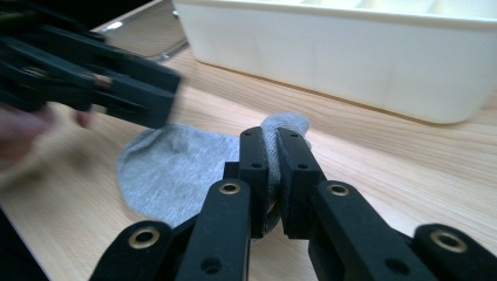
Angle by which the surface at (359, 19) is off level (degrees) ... 88
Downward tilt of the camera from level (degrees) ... 46
